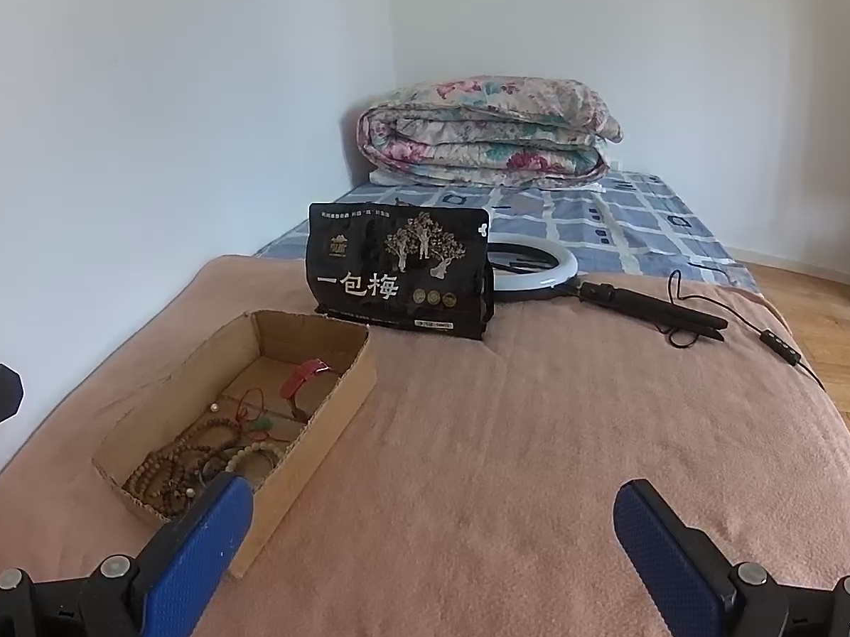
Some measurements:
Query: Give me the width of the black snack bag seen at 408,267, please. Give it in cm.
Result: about 15.0 centimeters
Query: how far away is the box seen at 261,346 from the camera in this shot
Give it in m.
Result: about 0.494 meters
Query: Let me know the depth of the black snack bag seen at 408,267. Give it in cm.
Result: about 51.4 centimeters
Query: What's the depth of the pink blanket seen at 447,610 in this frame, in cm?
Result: about 25.1 centimeters
